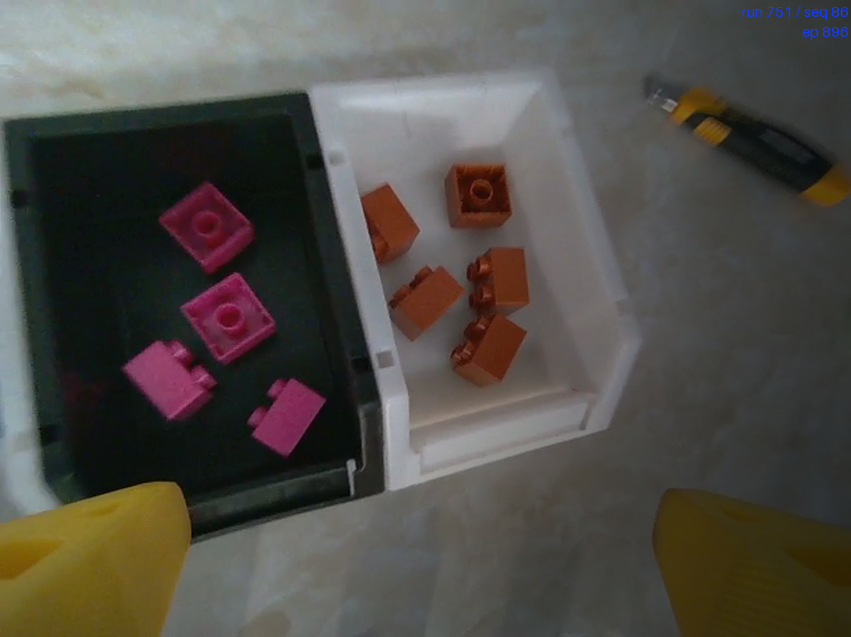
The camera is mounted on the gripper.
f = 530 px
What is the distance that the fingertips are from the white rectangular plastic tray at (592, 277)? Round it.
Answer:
18 cm.
